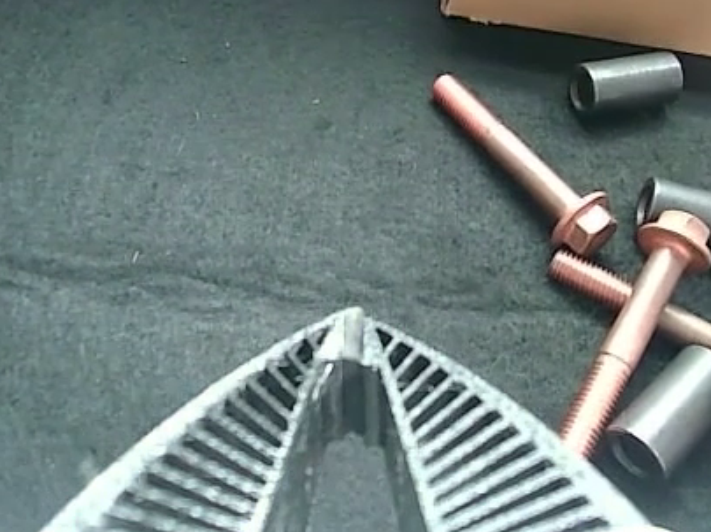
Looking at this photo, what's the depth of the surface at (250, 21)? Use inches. about 12.4 inches
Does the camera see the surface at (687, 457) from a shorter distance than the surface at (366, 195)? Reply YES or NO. YES
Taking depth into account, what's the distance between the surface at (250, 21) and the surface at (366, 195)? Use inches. about 4.1 inches
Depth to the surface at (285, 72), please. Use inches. about 11.7 inches
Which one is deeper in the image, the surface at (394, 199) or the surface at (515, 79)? the surface at (515, 79)
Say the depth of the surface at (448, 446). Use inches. about 3.9 inches
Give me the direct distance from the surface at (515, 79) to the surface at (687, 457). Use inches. about 6.2 inches
